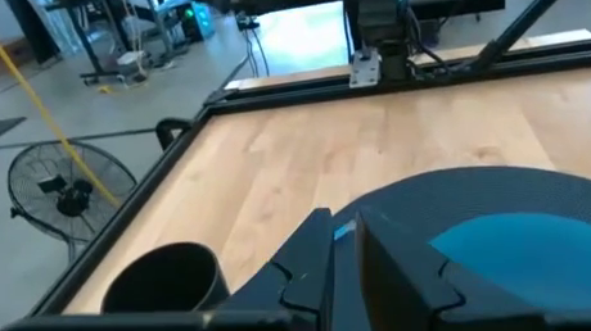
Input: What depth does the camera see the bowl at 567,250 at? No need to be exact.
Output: 0.3 m
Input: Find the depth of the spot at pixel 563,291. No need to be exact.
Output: 0.3 m
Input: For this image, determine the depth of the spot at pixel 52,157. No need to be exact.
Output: 1.7 m
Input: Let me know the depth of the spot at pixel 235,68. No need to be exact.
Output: 3.6 m
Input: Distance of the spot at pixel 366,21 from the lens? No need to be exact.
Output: 0.7 m
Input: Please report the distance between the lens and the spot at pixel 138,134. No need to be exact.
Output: 3.2 m
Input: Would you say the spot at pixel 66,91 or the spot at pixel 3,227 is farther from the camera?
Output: the spot at pixel 66,91
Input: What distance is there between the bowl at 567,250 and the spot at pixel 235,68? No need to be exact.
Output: 3.5 m
